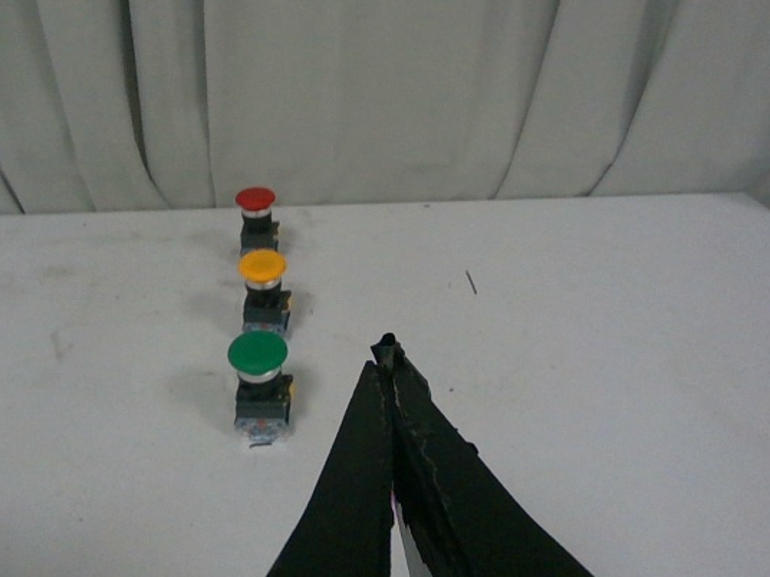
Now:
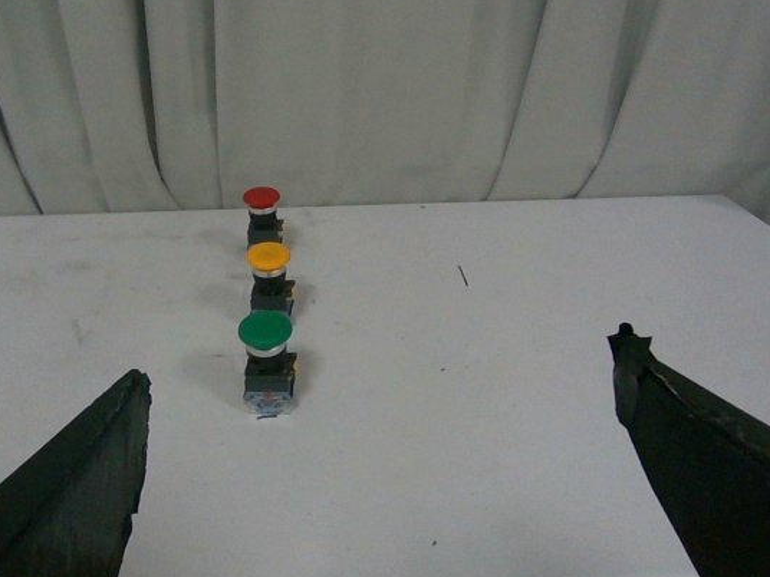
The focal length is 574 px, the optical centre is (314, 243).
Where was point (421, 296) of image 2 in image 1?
[427, 305]
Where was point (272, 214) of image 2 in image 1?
[267, 217]
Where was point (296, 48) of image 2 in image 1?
[293, 37]
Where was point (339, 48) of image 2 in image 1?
[339, 37]
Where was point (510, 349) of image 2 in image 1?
[524, 366]
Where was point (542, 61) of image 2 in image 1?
[557, 51]
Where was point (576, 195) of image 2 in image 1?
[590, 194]
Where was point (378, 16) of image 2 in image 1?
[381, 2]
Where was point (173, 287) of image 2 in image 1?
[160, 295]
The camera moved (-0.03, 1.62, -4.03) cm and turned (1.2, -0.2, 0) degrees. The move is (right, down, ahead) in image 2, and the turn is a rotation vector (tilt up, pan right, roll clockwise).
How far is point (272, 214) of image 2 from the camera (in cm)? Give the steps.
In image 1: (267, 217)
Lens distortion: small
Without the rotation = (267, 217) rotated by (-1.2, 0.2, 0) degrees = (269, 229)
Parallax in y = 229 - 214 = 15 px
Pixels from centre = 229 - 243 = -14 px
Depth = (focal length * move down - pixels from centre * move ahead) / parallax = (574 * 1.62 - (-14) * (-4.03)) / 15 = (929.88 - 56.42) / 15 = 873.46 / 15 = 58.2 cm
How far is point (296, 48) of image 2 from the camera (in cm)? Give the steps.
In image 1: (293, 37)
Lens distortion: small
Without the rotation = (293, 37) rotated by (-1.2, 0.2, 0) degrees = (295, 50)
Parallax in y = 50 - 48 = 2 px, too small to triangulate
Depth by eye: about 59.9 cm
